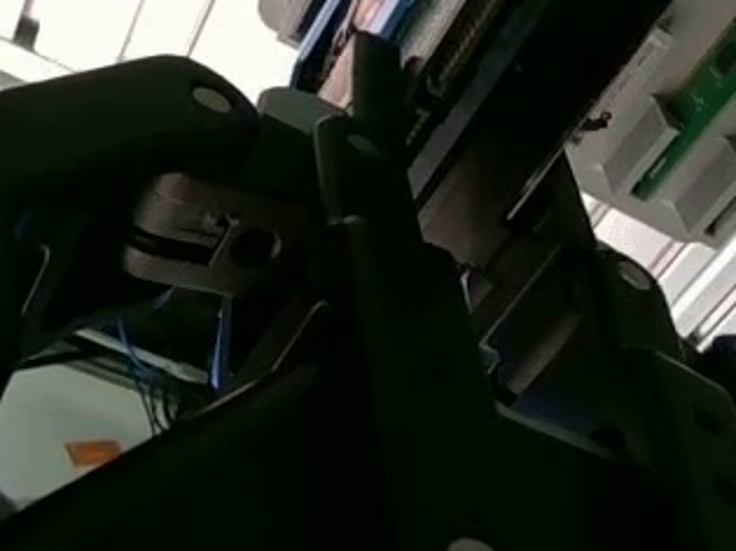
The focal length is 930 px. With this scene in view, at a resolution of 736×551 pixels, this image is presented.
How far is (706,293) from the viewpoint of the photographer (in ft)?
1.343

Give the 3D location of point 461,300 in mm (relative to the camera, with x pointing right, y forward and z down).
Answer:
(10, 95, 2)

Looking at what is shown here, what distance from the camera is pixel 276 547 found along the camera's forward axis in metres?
0.071

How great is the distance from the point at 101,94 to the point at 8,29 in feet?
0.933

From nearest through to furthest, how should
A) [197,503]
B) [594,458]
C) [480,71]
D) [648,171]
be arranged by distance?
[197,503]
[594,458]
[480,71]
[648,171]

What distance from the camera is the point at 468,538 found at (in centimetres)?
7.0

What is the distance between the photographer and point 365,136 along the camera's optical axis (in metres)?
0.119

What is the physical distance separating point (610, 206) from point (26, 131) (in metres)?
0.316

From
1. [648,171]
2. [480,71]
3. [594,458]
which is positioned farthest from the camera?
[648,171]

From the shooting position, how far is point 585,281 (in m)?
0.125

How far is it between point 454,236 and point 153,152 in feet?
0.169

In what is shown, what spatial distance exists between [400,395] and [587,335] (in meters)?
0.046

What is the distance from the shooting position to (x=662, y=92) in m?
0.344

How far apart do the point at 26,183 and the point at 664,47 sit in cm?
28.3

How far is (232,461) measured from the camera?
0.248 ft

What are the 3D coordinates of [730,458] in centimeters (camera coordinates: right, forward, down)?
(3.5, 9.2, 1.8)

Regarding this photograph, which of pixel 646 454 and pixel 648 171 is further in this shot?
pixel 648 171

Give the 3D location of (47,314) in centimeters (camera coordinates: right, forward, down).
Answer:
(-3.4, 9.8, 0.4)

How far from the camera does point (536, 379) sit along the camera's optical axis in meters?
0.123

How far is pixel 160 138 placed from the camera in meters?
0.099

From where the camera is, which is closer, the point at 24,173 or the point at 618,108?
the point at 24,173

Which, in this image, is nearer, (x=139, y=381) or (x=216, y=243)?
(x=216, y=243)
